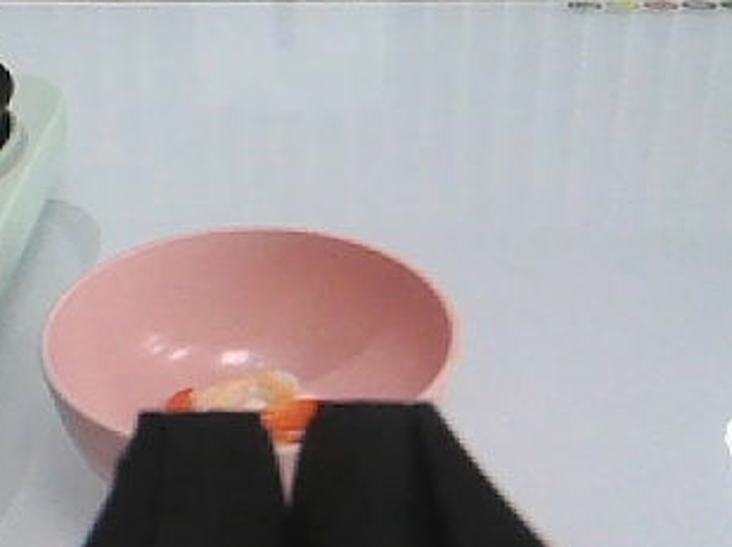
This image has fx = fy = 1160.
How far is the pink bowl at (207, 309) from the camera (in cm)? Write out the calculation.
True size: about 13.1 cm
Edge pixels: (47, 379), (432, 285)
Apparent size = sqrt((432 - 47)^2 + (379 - 285)^2) = 396 px
Distance from the camera = focal length * true size / apparent size = 1160 * 13.1 / 396 = 38.4 cm
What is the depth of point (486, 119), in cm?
68.2
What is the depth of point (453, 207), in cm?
57.7
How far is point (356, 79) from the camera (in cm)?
74.7
